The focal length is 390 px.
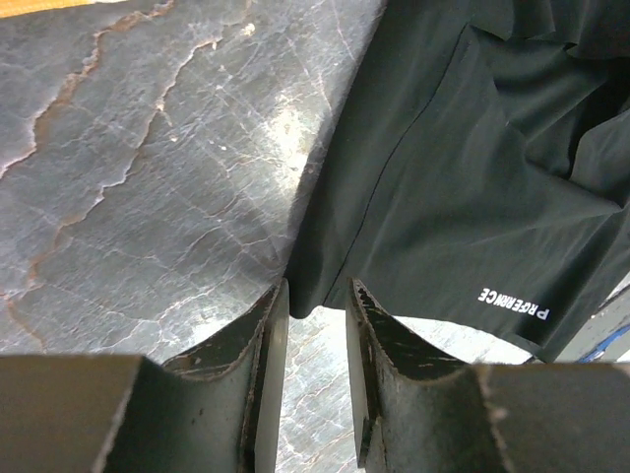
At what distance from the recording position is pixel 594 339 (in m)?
0.352

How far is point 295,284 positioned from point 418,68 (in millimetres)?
93

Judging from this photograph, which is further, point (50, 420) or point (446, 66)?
point (446, 66)

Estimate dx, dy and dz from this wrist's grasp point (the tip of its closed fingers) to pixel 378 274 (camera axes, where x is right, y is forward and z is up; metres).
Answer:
(0.028, 0.028, 0.002)

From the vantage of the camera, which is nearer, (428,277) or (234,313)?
(234,313)

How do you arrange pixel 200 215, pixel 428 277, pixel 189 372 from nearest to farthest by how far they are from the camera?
pixel 189 372
pixel 200 215
pixel 428 277

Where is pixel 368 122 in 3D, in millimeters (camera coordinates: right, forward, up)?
(17, 138, 41)

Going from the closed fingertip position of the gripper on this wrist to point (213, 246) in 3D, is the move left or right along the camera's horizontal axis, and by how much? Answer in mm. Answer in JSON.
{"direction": "left", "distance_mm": 36}

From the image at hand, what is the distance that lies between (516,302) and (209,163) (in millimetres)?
218

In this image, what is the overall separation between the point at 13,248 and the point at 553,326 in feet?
0.990

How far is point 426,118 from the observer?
150 mm

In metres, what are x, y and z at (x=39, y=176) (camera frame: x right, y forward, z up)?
(-0.075, 0.101, 0.016)

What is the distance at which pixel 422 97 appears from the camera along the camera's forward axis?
14.4 cm

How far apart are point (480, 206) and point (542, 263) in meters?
0.090

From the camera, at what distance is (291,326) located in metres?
0.168

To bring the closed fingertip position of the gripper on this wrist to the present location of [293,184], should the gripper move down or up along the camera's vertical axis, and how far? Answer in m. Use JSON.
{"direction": "up", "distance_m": 0.038}

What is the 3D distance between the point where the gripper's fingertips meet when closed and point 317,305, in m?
0.023

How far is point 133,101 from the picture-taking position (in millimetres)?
104

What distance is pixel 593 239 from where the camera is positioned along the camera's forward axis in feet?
0.838

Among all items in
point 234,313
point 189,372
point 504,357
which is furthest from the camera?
point 504,357

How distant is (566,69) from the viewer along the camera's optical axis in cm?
17.3

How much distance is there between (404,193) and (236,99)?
0.261 ft

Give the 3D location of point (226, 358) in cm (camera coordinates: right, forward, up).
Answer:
(-1.8, 7.5, -2.3)

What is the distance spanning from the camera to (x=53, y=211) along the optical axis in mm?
107

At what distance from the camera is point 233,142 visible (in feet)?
0.398

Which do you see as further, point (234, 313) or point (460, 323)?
point (460, 323)

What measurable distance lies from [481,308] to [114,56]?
0.728 ft
